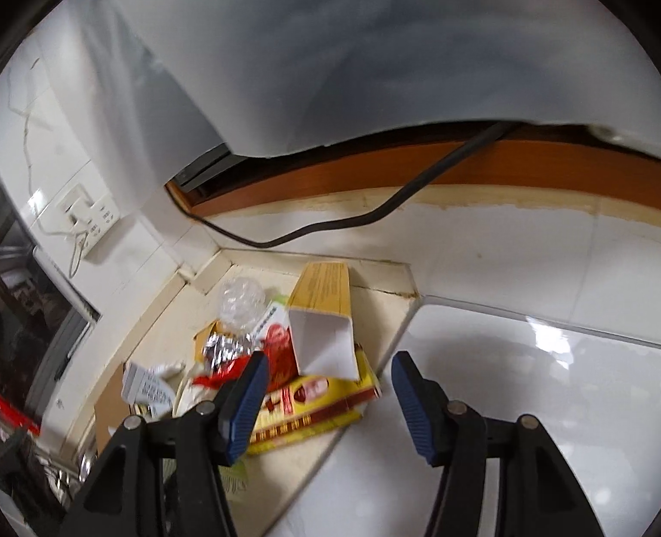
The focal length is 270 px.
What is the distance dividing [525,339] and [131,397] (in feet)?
1.519

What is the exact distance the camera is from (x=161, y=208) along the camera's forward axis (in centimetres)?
40.5

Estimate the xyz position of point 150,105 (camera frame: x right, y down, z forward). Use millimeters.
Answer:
(-141, -132, 142)

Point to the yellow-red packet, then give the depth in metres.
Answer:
[316,399], 0.179 metres

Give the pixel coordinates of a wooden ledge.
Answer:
[458, 172]

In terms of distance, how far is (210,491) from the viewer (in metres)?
0.039

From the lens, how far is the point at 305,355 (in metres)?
0.161

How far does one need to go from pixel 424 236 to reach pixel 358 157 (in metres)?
0.075

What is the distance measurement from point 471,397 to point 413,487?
77 millimetres

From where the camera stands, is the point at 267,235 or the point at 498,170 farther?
the point at 267,235

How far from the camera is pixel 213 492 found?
0.039 meters

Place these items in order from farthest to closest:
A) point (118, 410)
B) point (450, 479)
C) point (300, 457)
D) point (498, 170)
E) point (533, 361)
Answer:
1. point (118, 410)
2. point (300, 457)
3. point (533, 361)
4. point (498, 170)
5. point (450, 479)

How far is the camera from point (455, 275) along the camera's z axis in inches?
7.72

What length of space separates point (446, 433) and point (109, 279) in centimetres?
66.7

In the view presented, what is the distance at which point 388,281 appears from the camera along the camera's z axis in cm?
25.6

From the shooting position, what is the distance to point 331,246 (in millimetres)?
273

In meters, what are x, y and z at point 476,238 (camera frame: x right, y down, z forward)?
(0.099, -0.022, 0.159)

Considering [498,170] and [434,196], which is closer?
[498,170]

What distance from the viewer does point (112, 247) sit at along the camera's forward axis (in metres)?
0.446

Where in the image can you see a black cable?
[329, 223]
